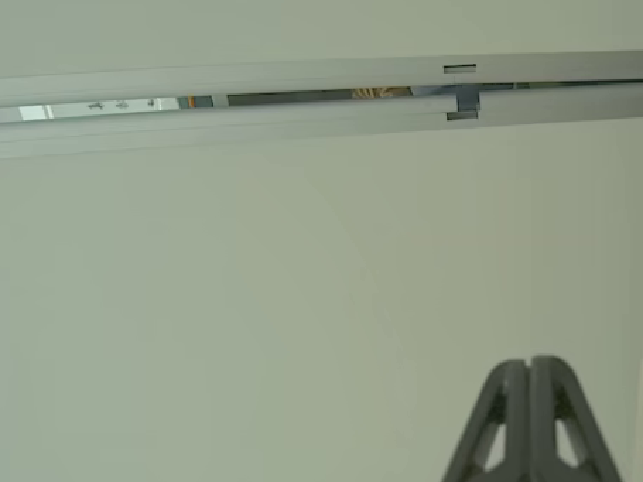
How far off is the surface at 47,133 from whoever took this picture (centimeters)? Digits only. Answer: 84.2
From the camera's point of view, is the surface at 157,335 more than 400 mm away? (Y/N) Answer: Y.
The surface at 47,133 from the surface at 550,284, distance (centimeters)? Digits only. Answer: 58.8
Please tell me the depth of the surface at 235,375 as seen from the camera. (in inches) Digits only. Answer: 37.5
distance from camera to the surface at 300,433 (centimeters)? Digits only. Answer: 98.6
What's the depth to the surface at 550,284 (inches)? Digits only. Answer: 33.5
